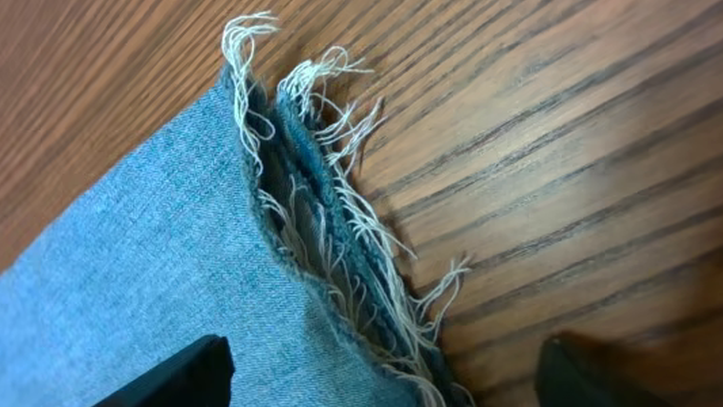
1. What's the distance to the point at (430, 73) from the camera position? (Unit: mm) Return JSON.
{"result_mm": 103}
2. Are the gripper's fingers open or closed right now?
The gripper is open, with its two dark fingers spread apart.
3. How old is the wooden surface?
Can't tell from a photo.
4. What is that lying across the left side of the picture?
It's a piece of blue denim fabric with a frayed edge.
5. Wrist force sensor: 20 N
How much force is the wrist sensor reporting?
The wrist sensor is reporting 20 N.
